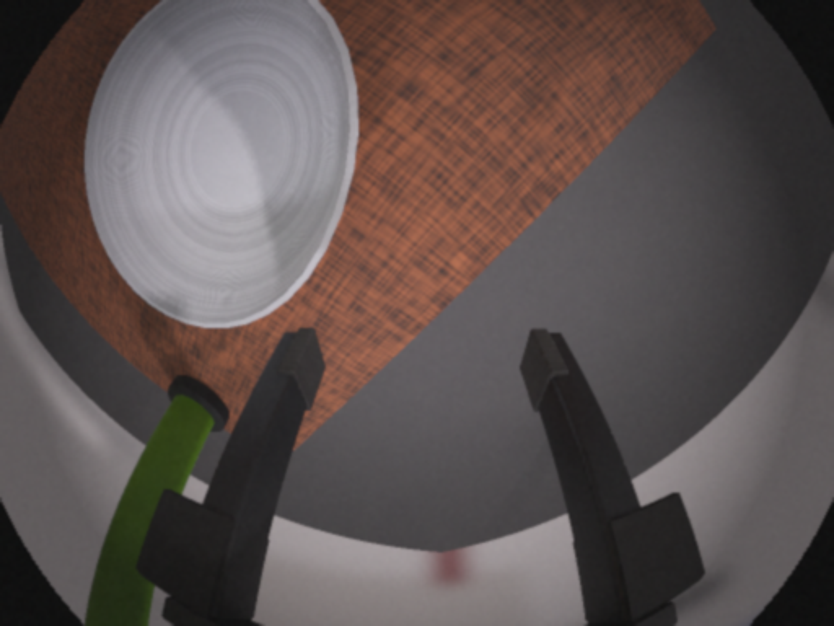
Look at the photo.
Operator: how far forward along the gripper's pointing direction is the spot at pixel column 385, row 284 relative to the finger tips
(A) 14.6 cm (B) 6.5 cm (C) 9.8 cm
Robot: C
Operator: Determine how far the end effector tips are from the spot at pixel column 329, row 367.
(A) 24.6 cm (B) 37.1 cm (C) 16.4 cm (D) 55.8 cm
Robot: C
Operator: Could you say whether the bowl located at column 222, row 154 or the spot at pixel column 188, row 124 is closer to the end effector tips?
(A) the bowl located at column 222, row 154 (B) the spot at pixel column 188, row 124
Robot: A
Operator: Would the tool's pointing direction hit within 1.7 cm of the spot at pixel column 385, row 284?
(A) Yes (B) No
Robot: B
